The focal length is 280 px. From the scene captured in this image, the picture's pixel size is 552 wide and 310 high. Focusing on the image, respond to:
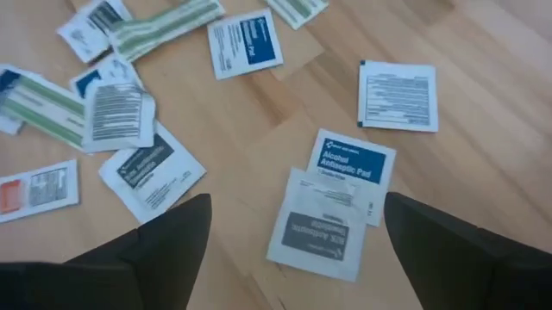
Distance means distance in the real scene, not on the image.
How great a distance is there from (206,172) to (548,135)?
21.5 cm

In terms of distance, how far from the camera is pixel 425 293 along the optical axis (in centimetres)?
8.2

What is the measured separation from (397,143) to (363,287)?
89 mm

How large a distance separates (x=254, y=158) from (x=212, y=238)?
0.184 ft

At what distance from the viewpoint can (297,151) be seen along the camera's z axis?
18.1cm

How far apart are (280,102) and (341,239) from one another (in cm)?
9.7

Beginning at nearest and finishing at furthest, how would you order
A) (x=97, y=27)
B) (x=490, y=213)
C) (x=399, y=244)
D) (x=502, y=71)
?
1. (x=399, y=244)
2. (x=490, y=213)
3. (x=502, y=71)
4. (x=97, y=27)

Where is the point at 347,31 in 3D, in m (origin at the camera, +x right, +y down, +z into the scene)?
(0.053, -0.091, 0.202)

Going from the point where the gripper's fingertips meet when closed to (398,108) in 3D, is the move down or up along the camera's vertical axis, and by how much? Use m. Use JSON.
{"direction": "up", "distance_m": 0.050}

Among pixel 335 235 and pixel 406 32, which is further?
pixel 406 32

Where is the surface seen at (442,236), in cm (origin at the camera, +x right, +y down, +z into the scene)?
(4.6, 2.2, 7.5)

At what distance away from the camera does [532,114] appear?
0.174 m

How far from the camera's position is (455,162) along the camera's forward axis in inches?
6.71

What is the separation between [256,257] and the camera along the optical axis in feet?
0.543

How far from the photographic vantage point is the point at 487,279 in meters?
0.062

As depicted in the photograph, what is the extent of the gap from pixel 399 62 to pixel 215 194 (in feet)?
0.504

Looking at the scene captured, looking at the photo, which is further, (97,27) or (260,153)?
(97,27)

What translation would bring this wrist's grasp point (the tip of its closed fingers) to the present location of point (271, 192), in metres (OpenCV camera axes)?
(-0.012, 0.004, 0.066)

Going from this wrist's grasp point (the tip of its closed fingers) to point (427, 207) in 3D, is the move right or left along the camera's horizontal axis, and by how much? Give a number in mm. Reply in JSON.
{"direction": "right", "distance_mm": 39}

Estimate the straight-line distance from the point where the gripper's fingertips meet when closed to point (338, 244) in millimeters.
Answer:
69

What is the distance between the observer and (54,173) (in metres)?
0.190

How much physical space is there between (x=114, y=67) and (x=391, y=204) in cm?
21.2

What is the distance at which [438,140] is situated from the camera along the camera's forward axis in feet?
0.574

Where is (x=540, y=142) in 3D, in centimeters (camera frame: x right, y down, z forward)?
(16.3, -0.9, 16.9)

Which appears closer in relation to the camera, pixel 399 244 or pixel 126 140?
pixel 399 244

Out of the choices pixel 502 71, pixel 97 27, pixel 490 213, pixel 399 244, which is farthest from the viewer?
pixel 97 27

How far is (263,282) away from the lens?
6.37 inches
